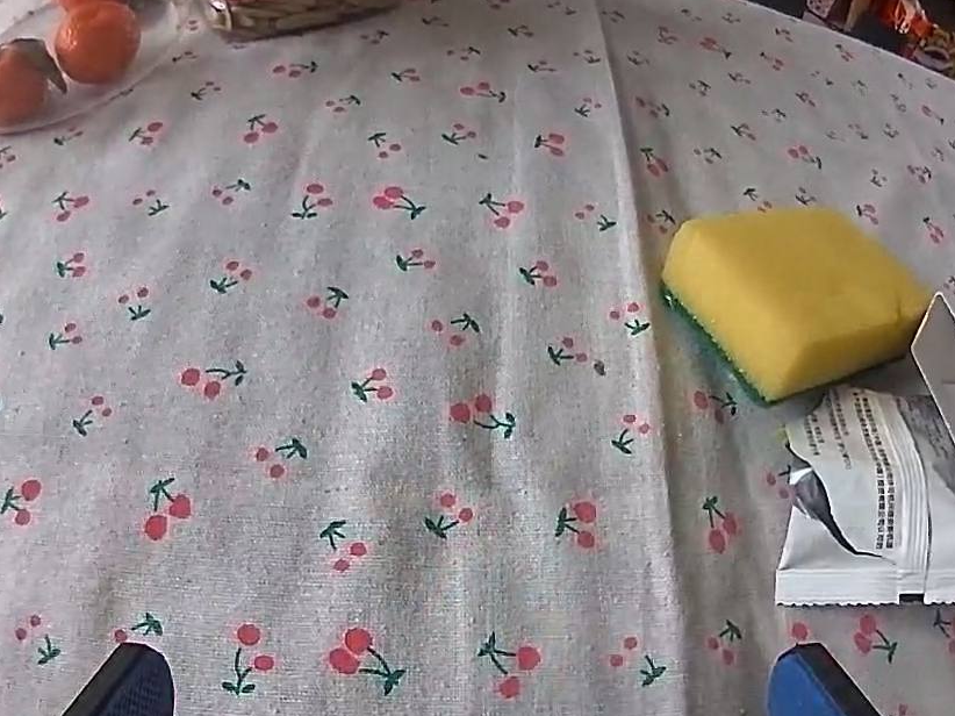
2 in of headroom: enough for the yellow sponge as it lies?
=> Yes.
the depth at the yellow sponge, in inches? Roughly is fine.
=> About 8 in.
